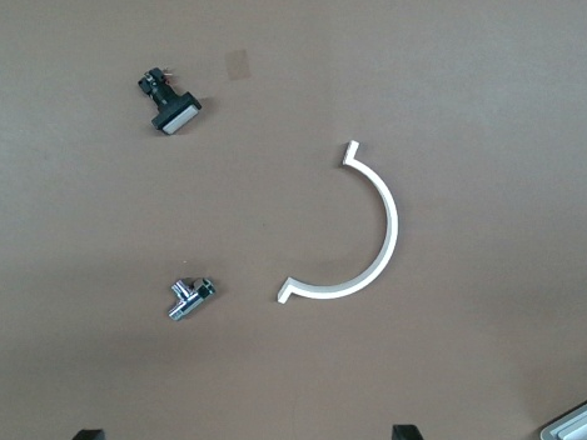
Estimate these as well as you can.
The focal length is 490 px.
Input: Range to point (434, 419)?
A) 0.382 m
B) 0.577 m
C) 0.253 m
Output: B
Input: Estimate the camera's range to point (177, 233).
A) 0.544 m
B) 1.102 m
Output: A
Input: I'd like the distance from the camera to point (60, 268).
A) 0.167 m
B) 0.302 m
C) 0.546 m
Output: C
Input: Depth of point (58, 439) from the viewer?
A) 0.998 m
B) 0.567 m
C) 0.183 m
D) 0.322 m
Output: B
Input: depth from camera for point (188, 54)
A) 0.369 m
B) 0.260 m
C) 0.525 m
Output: C
